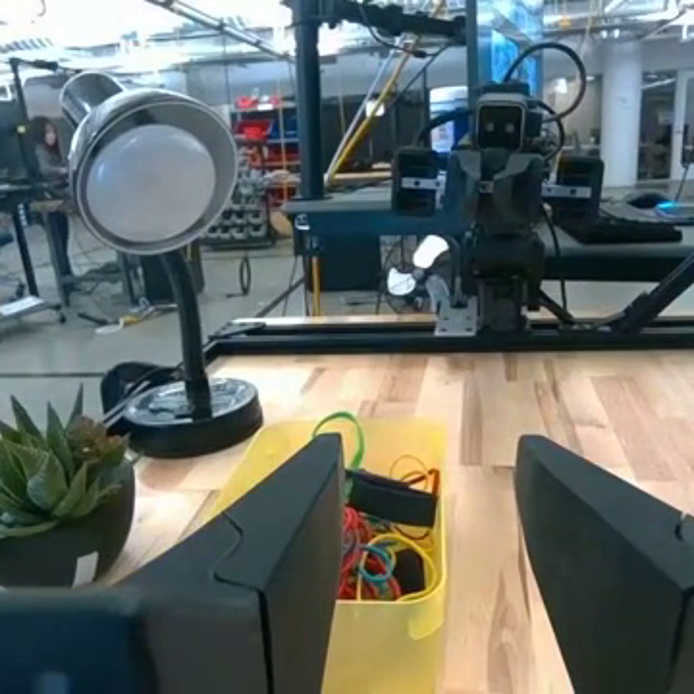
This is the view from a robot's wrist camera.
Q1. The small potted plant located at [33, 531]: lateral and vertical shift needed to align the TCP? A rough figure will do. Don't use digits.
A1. one hundred ninety-eight millimetres left and one hundred fifty-two millimetres down

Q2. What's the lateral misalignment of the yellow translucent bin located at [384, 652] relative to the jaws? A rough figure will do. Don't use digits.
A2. seven millimetres left

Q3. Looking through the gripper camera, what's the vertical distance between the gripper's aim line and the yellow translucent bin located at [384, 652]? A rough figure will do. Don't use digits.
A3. one hundred fifty-seven millimetres down

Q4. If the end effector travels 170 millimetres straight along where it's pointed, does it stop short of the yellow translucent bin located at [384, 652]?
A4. no

